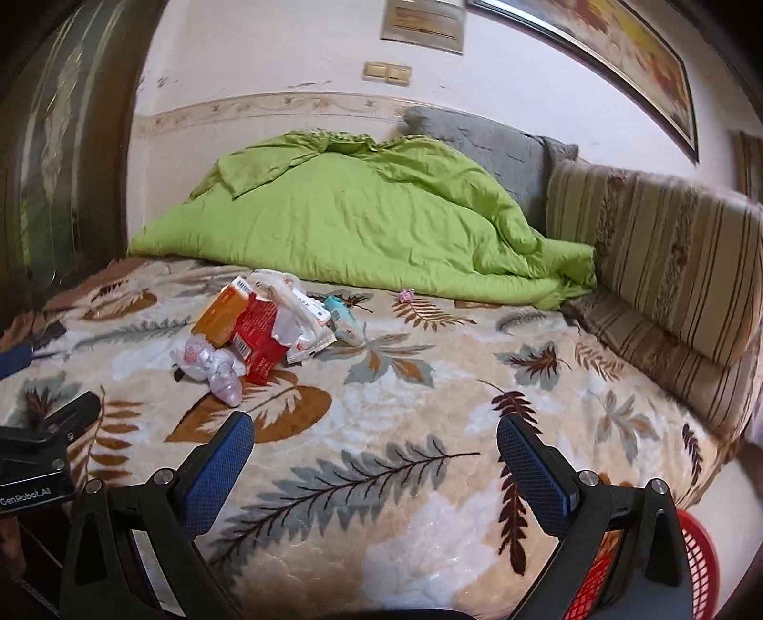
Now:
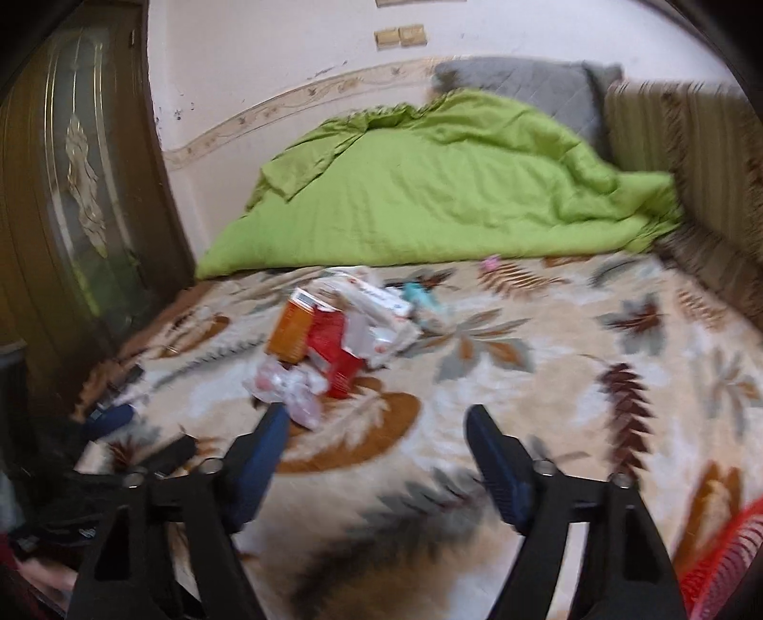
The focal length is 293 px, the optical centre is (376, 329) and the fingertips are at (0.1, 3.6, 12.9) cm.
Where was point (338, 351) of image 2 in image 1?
[265, 340]
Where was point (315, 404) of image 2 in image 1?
[237, 383]
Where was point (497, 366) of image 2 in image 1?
[402, 378]
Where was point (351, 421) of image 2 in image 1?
[267, 404]
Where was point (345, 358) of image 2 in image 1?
[271, 347]
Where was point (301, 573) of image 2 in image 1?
[219, 537]
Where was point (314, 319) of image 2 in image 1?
[247, 307]
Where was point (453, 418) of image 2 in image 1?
[361, 413]
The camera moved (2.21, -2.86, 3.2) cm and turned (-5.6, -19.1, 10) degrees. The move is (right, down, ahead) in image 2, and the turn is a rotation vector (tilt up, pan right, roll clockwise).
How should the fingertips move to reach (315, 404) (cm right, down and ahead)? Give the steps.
Same point in image 1: (237, 383)
Lens distortion: too large to triangulate
Estimated depth ≈ 25.8 cm
Right of the camera ≈ -5.6 cm
Down from the camera ≈ 6.8 cm
From the fingertips = (right, down, depth) - fingertips = (-5.6, 6.8, 25.8) - (0.1, 3.6, 12.9) = (-5.7, 3.2, 12.9) cm
Is that point where the fingertips would close? no
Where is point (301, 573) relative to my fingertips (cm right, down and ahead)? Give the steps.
Same point in image 1: (219, 537)
Lens distortion: too large to triangulate
Estimated depth ≈ 14.1 cm
Right of the camera ≈ -5.0 cm
Down from the camera ≈ 16.4 cm
From the fingertips = (right, down, depth) - fingertips = (-5.0, 16.4, 14.1) - (0.1, 3.6, 12.9) = (-5.1, 12.8, 1.2) cm
Is that point where the fingertips would close? no
